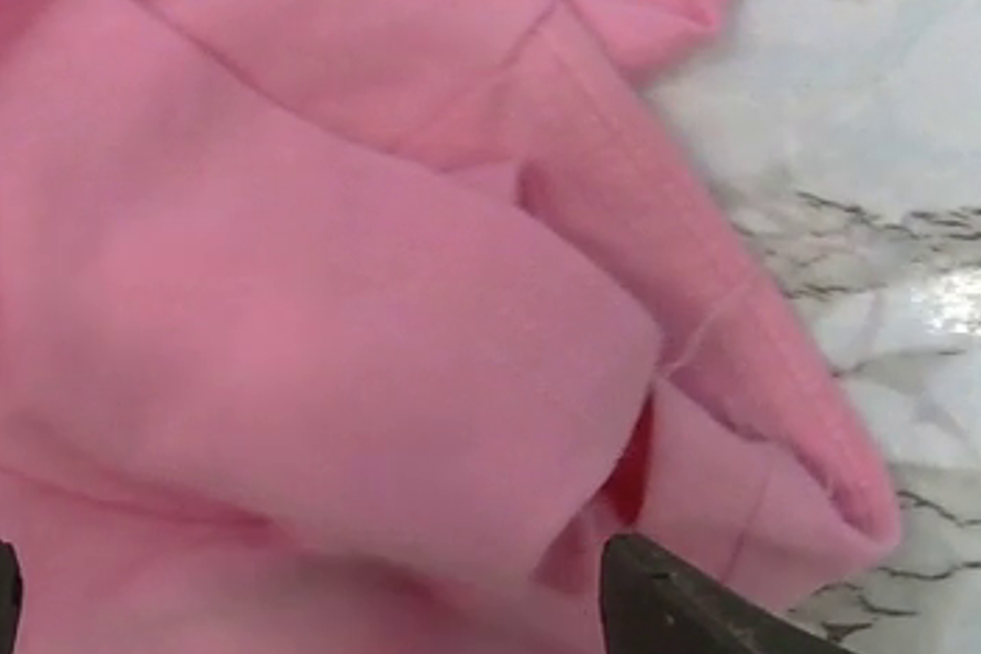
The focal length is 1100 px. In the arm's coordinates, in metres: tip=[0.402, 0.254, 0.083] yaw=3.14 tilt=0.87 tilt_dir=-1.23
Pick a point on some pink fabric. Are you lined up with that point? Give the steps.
Pink fabric: at (113, 157)
Going straight down, the gripper lands at: (377, 528)
Offset right in the image ≈ -0.052 m
Offset up in the image ≈ 0.063 m
Image right, in the arm's axes = (cos(yaw), sin(yaw)) = (cos(3.14), sin(3.14)) = (-1.000, 0.002)
Image up, in the arm's axes = (-sin(yaw), cos(yaw)) = (-0.002, -1.000)
Move = offset right · image right + offset up · image up = -0.052 · (-1.000, 0.002) + 0.063 · (-0.002, -1.000) = (0.052, -0.063) m
New position = tip + move = (0.402, 0.254) + (0.052, -0.063) = (0.454, 0.191) m
Length of the move = √(0.052² + (-0.063)²) = 0.082 m
Lined up (within 0.02 m)? 0.082 ≥ 0.02, so no
